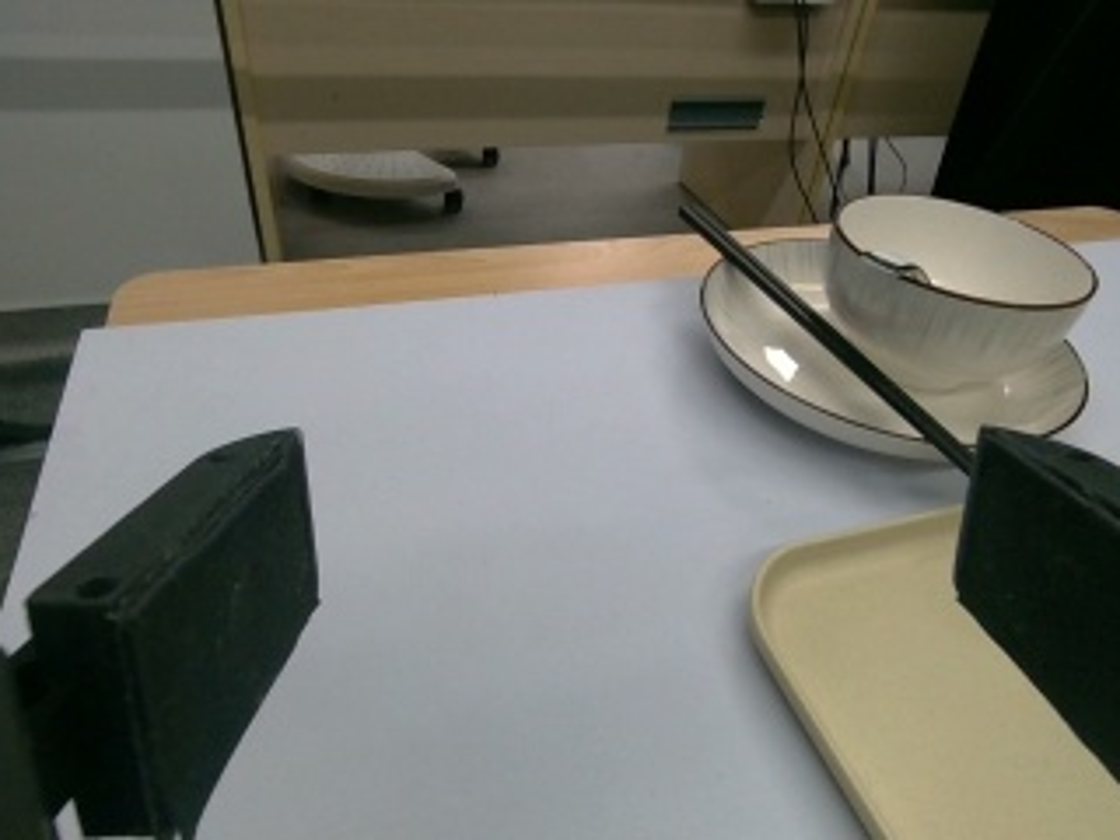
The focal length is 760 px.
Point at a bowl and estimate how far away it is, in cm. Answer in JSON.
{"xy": [946, 250], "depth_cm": 38.8}
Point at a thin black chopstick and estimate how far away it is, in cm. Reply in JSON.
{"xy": [827, 341], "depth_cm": 33.9}
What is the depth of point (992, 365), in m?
0.325
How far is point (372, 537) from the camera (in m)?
0.275
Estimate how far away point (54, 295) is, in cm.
127.9
